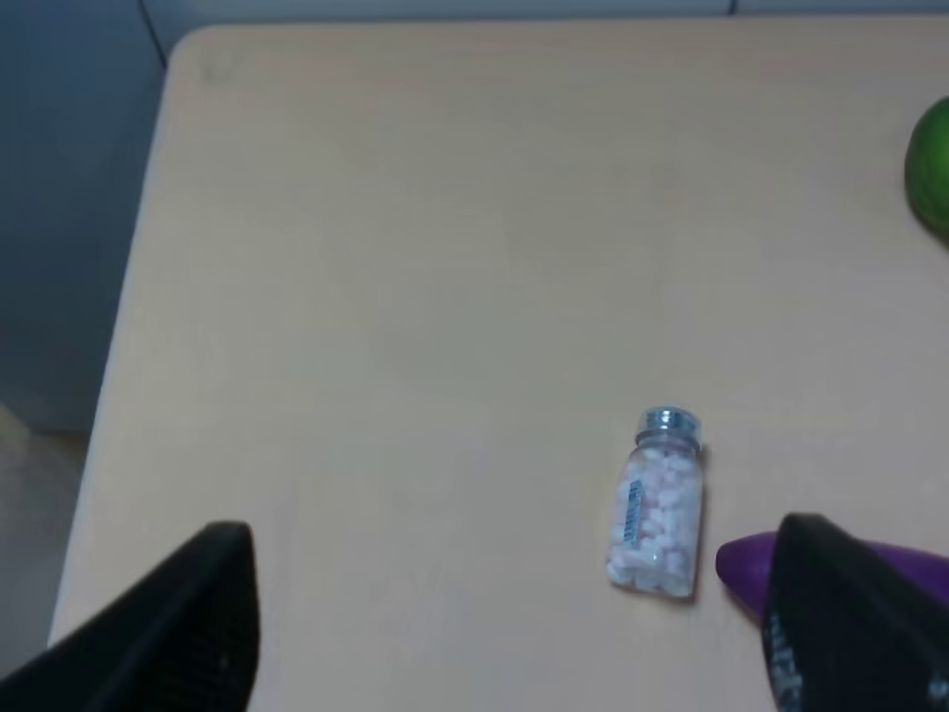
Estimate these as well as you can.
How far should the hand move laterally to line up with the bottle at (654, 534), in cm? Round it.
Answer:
Right 7 cm.
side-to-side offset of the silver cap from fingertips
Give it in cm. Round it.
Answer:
Right 8 cm.
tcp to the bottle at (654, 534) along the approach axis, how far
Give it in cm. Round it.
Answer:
23 cm.
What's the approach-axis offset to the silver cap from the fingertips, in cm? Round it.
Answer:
27 cm.
